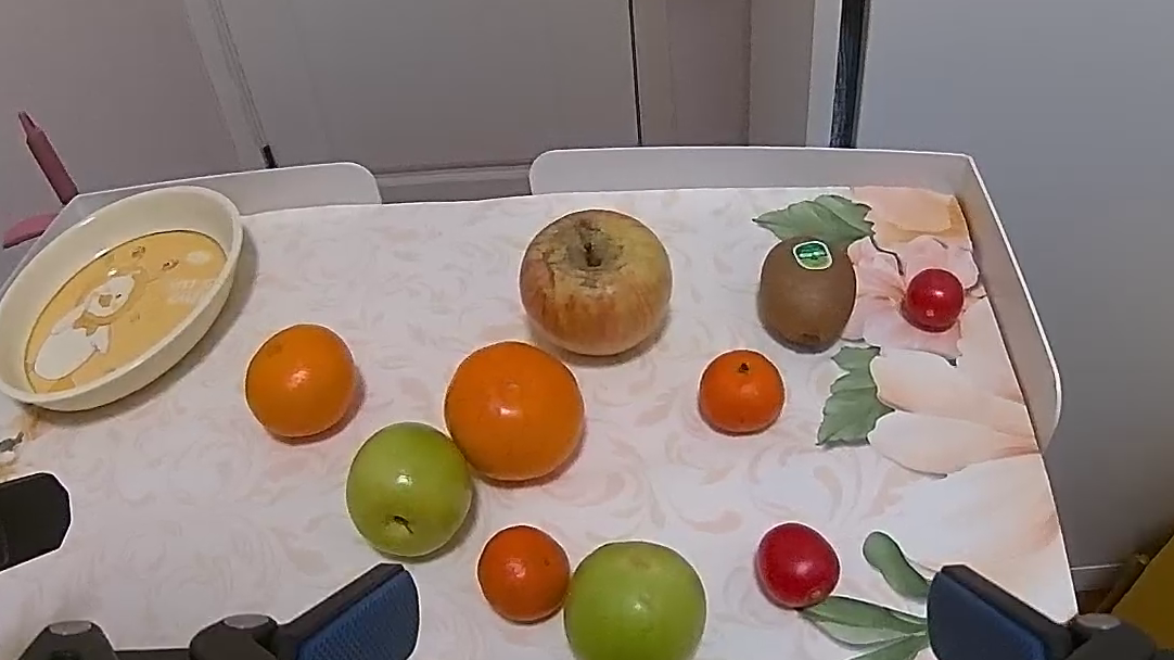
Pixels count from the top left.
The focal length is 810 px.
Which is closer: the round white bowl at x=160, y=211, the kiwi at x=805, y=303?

The kiwi.

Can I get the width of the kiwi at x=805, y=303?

4.8 cm.

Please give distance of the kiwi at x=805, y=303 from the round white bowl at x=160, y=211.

45.0 cm.

